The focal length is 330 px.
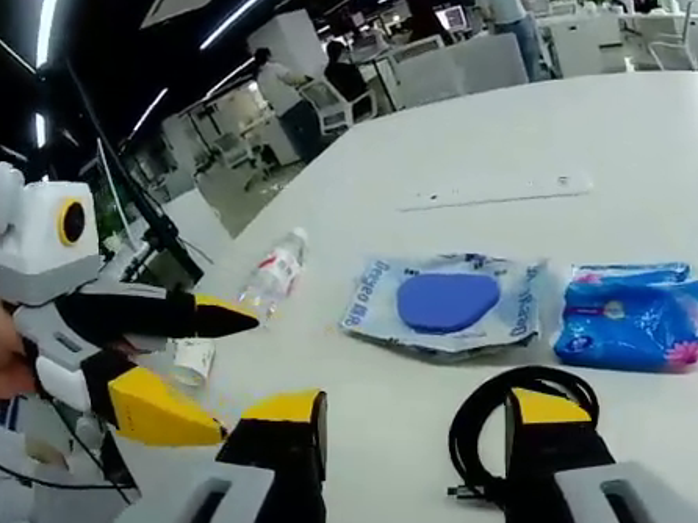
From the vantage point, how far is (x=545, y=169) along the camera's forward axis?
41.1 centimetres

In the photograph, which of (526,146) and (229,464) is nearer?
(229,464)

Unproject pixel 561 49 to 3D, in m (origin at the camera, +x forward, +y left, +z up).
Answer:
(1.922, -1.702, 1.805)

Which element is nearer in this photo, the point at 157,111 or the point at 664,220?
the point at 664,220

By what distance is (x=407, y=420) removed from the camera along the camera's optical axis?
25.1cm

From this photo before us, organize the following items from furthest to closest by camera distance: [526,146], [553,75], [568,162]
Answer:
1. [553,75]
2. [526,146]
3. [568,162]

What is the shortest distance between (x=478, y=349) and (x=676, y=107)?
64.9 centimetres

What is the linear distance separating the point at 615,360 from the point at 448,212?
0.315m

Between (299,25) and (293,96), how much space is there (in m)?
2.764

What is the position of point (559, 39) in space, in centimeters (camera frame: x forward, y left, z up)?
(187.8, -167.4, 187.6)

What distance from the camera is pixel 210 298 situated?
0.716 feet

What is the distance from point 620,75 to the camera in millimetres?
549

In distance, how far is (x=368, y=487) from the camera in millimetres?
219

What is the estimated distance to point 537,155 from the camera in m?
0.449

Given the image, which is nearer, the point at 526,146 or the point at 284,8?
the point at 526,146

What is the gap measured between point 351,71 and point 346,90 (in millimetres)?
229

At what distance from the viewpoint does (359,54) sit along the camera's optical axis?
10.240ft

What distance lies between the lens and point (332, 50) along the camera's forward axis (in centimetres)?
275.7

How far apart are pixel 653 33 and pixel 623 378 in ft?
12.284

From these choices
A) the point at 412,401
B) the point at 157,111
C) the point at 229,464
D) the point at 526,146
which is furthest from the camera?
the point at 157,111

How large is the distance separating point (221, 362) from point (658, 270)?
53.7 centimetres

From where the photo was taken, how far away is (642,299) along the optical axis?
18.4cm

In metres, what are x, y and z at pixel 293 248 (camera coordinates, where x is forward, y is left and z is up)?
(0.510, 0.087, 0.020)
